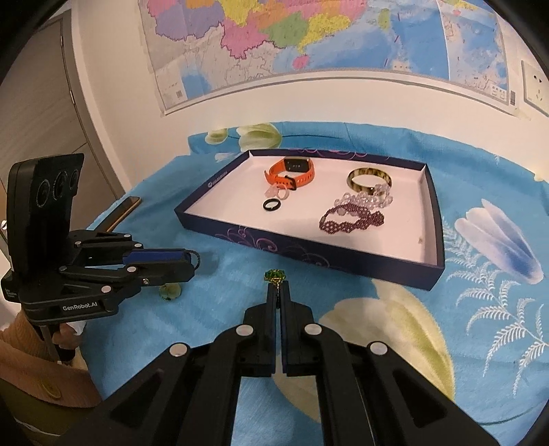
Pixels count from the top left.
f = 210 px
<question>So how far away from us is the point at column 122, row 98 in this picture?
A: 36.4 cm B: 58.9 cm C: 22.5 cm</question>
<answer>B</answer>
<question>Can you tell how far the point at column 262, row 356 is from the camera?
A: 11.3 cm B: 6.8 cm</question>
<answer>B</answer>
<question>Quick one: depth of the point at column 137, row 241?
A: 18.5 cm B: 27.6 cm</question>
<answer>B</answer>
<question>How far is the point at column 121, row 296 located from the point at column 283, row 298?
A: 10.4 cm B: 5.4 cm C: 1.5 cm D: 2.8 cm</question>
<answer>A</answer>
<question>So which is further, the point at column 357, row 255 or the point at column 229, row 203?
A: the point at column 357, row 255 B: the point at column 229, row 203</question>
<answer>B</answer>
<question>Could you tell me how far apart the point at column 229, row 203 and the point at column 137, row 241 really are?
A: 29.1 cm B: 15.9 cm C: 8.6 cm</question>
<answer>B</answer>
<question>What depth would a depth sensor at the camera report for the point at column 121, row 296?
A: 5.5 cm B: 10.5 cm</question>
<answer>B</answer>
